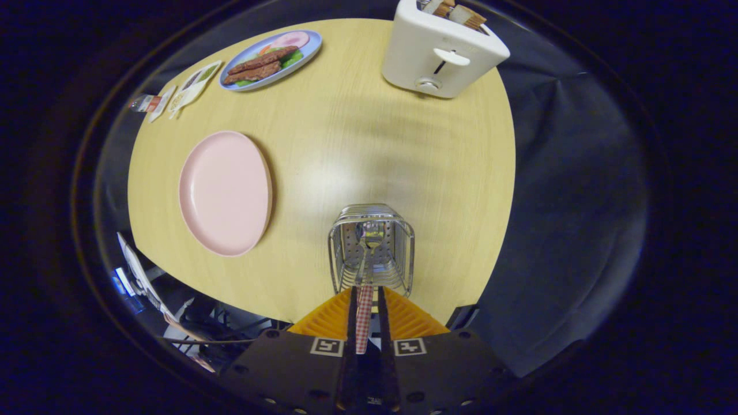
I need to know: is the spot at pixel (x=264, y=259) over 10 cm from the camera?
yes
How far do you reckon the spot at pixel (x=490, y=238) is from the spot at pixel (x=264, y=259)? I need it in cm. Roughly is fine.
approximately 38 cm
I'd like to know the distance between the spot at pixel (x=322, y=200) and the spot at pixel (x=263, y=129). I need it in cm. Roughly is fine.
approximately 16 cm
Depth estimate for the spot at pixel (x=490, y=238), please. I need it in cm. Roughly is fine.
approximately 28 cm
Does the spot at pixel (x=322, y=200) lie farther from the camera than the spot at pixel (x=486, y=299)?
no
